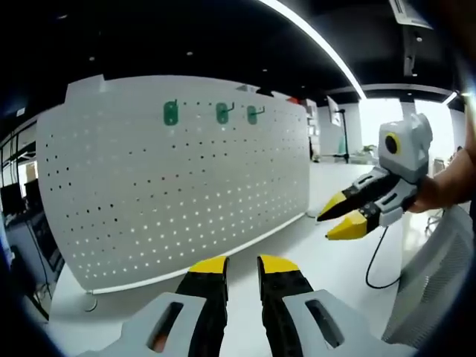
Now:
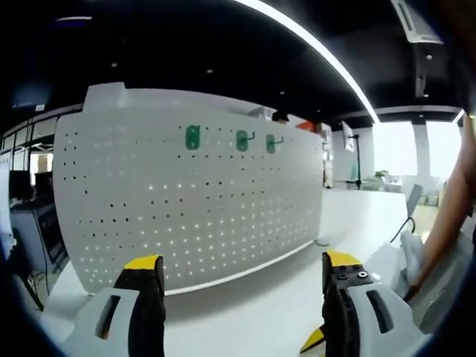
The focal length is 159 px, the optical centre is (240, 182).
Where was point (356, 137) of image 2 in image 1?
[342, 111]
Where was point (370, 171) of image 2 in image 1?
[357, 145]
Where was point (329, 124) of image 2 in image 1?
[315, 100]
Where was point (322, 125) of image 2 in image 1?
[307, 101]
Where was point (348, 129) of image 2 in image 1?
[334, 103]
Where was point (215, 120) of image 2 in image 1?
[192, 94]
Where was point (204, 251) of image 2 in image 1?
[193, 230]
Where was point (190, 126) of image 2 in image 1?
[167, 103]
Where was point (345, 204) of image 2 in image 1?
[333, 177]
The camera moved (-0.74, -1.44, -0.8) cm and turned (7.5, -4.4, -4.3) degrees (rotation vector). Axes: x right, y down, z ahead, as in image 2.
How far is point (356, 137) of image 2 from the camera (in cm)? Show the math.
Match in image 1: (342, 111)
Lens distortion: too large to triangulate
Depth by eye ~ 164.2 cm
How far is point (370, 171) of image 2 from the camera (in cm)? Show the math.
Match in image 1: (357, 145)
Lens distortion: too large to triangulate
Depth by eye ~ 384.1 cm
